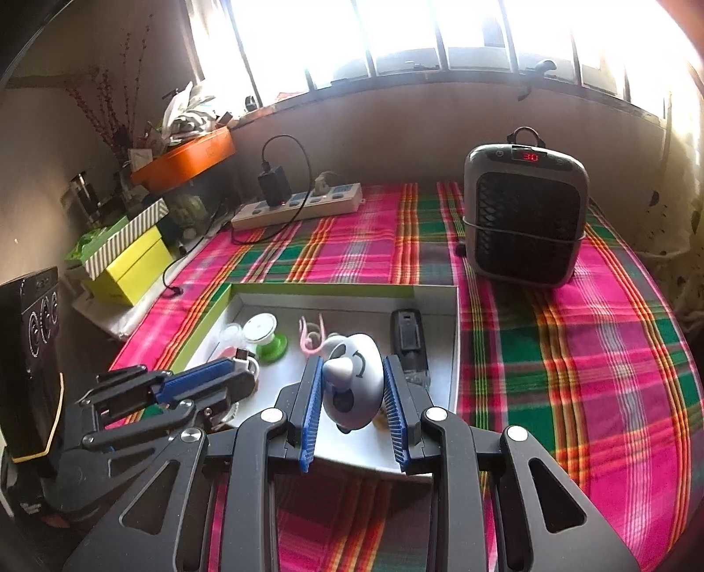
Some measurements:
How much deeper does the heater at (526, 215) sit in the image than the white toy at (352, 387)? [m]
0.075
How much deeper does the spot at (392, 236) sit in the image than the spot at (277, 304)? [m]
0.063
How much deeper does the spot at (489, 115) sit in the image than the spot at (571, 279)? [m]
0.143
